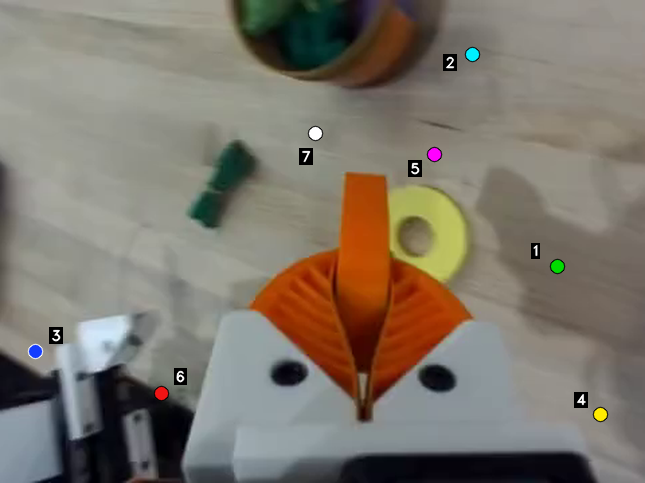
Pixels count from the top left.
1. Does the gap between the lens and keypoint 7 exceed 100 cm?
no
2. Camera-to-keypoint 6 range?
61.1 cm
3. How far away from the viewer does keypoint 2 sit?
40.5 cm
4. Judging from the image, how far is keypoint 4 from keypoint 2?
31.4 cm
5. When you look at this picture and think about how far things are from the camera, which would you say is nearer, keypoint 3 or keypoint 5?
keypoint 5
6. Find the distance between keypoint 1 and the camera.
39.2 cm
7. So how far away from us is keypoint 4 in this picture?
38.7 cm
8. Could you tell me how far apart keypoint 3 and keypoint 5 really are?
62.3 cm
